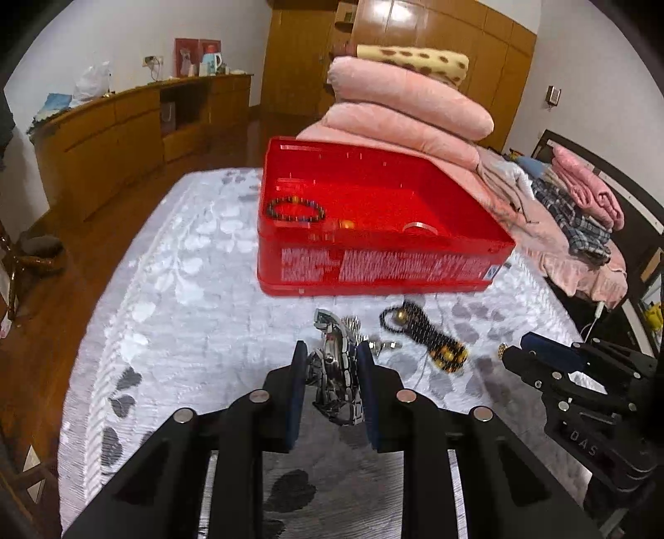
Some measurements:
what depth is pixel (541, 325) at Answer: Approximately 0.231 m.
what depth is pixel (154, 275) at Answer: Approximately 0.188 m.
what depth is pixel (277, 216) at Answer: Approximately 0.275 m.
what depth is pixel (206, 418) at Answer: Approximately 0.066 m.
